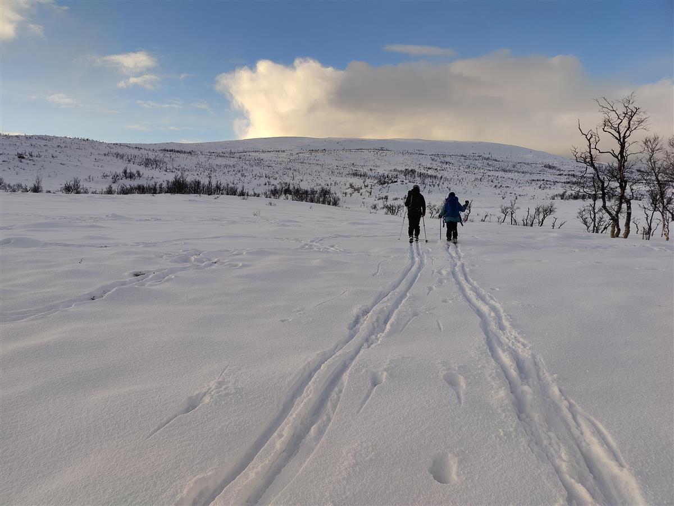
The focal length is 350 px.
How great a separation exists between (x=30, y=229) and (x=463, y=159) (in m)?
72.3

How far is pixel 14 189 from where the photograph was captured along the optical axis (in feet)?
51.4

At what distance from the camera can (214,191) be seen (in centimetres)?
2008

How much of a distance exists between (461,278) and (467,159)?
7258 cm

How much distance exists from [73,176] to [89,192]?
271 inches

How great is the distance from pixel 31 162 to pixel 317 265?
93.2 ft

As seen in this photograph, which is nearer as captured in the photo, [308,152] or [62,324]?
[62,324]

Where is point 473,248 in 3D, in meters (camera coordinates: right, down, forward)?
(3.27, -0.10, 8.48)

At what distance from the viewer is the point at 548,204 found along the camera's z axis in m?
22.3

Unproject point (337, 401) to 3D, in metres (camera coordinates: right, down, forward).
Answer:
(0.01, 1.05, 2.49)

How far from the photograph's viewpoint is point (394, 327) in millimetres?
3789

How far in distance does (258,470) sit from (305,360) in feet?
3.69

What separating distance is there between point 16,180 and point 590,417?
88.2 ft

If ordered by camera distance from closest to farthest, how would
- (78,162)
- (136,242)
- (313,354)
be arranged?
1. (313,354)
2. (136,242)
3. (78,162)

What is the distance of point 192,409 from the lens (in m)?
2.37

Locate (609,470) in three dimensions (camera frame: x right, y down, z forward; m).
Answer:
(1.54, 1.23, 2.00)

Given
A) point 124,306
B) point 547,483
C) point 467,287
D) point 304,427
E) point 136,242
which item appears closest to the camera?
point 547,483

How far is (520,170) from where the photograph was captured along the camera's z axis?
59.1 meters

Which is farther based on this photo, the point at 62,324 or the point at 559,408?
the point at 62,324

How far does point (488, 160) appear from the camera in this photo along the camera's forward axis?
72.8m

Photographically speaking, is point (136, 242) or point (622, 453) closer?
point (622, 453)

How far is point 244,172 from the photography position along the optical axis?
1389 inches

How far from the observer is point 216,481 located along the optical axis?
6.11ft
